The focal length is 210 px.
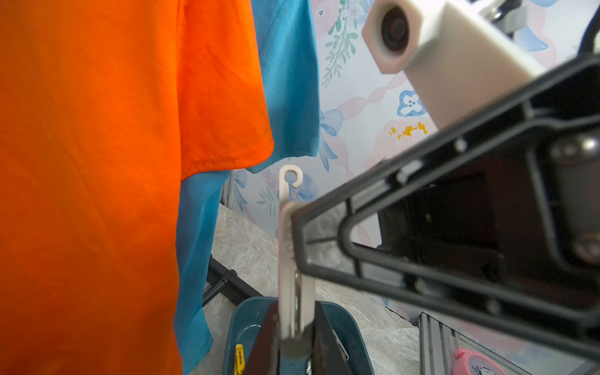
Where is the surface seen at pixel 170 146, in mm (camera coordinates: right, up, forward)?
(-83, 28, 139)

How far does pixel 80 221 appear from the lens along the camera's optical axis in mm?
155

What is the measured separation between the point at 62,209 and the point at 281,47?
21.3 centimetres

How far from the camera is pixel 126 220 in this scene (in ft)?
0.483

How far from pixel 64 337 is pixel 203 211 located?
0.180 metres

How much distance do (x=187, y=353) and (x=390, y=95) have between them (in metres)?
0.613

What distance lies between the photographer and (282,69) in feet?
0.633

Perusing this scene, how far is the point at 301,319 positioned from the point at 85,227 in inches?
6.98

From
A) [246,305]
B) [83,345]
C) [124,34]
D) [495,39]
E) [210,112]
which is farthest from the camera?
[246,305]

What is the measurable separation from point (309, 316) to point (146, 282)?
155mm

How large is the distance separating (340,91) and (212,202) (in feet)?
1.369

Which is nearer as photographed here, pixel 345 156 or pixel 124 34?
pixel 124 34

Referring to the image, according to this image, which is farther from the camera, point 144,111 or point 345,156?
point 345,156

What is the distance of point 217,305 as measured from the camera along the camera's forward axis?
0.449m

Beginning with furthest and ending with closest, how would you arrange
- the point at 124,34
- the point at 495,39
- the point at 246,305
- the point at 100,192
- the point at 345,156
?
the point at 345,156, the point at 246,305, the point at 100,192, the point at 124,34, the point at 495,39

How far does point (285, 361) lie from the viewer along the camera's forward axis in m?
0.382

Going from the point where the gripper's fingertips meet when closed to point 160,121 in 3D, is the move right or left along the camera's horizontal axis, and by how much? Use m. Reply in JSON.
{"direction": "left", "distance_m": 0.087}

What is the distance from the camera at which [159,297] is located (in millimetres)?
178

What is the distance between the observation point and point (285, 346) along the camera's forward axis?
78mm

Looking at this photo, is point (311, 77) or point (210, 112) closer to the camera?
point (210, 112)

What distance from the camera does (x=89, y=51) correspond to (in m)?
0.118

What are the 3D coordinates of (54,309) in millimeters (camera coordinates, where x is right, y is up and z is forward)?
(-235, -108, 203)

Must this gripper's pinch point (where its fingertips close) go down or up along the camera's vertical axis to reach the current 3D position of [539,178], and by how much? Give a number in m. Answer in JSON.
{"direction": "up", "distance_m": 0.053}

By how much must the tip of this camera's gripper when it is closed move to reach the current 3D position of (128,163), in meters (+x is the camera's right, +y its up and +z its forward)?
(-0.110, 0.067, 0.042)

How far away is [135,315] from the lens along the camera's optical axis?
0.180 meters

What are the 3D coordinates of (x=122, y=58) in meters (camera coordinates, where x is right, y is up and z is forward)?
(-0.101, 0.072, 0.121)

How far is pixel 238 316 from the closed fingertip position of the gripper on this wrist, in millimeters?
351
